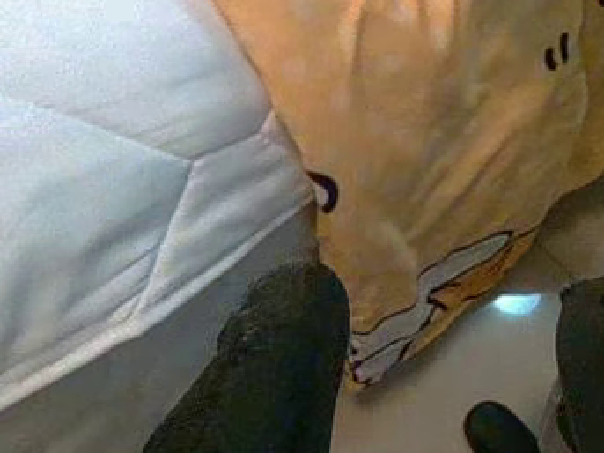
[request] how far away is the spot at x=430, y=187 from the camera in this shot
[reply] 43 cm
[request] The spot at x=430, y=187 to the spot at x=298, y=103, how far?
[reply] 14 cm
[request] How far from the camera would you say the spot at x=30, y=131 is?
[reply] 28 cm
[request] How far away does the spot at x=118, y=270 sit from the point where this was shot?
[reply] 31 cm
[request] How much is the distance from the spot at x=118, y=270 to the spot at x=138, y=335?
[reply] 4 cm
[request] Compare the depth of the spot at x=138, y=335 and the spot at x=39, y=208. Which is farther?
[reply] The spot at x=138, y=335
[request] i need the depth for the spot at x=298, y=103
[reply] 32 cm
